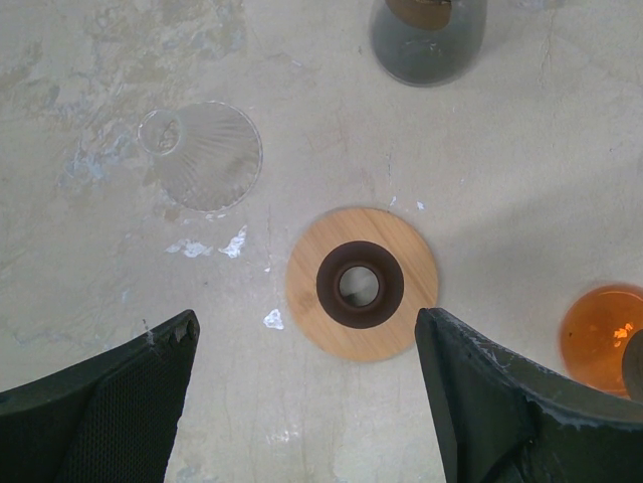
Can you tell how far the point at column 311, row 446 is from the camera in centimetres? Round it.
35 centimetres

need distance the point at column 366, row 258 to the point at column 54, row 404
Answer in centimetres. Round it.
27 centimetres

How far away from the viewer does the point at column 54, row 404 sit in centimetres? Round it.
7 centimetres

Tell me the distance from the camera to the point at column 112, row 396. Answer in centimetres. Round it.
9 centimetres

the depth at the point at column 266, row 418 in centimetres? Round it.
36 centimetres

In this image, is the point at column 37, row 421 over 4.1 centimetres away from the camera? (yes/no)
Yes

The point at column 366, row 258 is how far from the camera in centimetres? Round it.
34 centimetres

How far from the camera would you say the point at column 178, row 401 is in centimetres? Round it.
13 centimetres

